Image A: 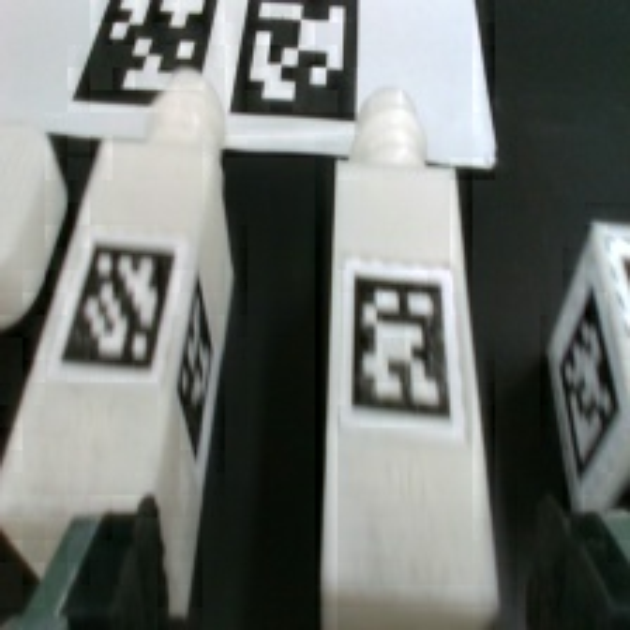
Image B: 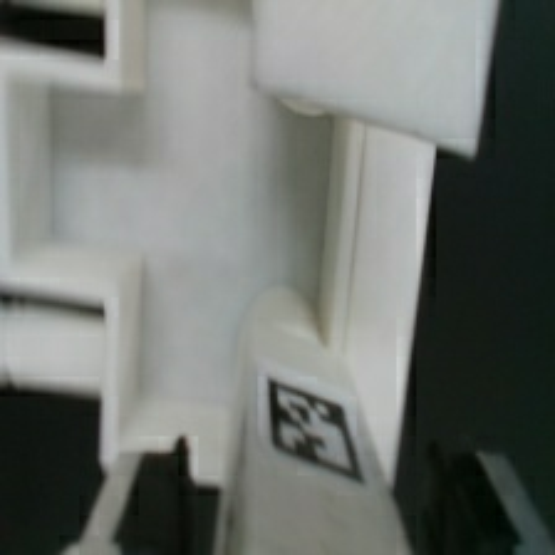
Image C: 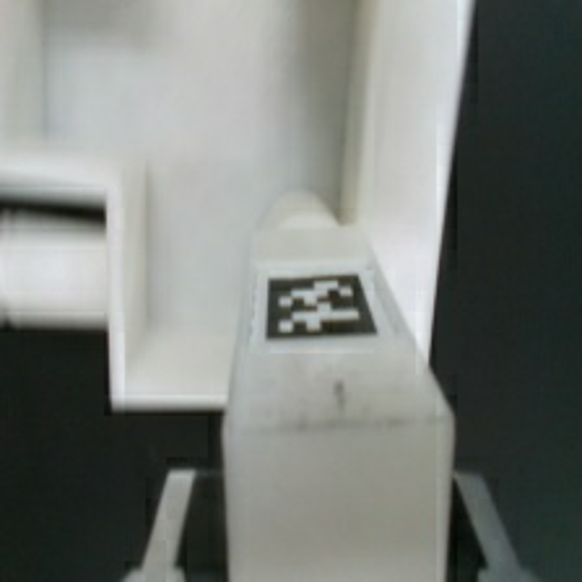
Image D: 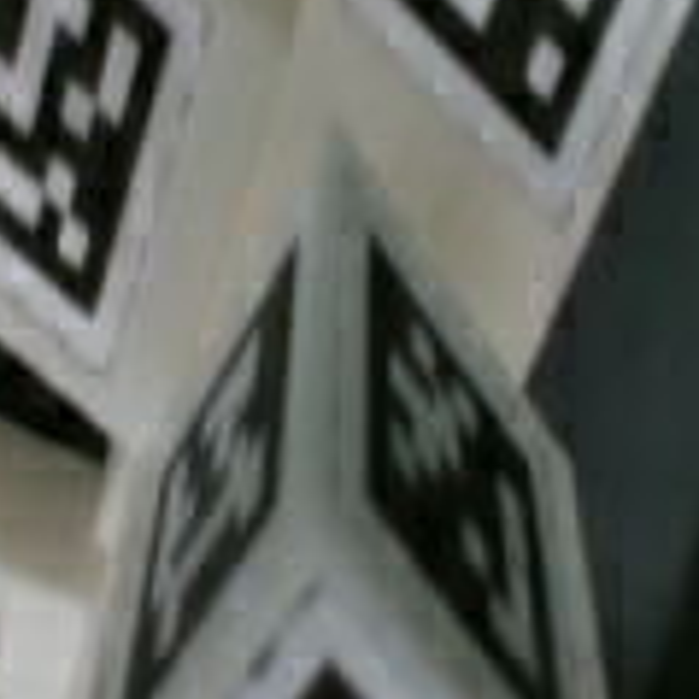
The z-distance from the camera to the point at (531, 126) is 9 cm.
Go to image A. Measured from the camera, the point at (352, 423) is 9 cm away.
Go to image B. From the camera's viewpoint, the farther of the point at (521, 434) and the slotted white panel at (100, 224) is the point at (521, 434).
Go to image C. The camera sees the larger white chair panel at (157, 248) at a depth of 14 cm.
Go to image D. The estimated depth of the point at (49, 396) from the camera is 21 cm.
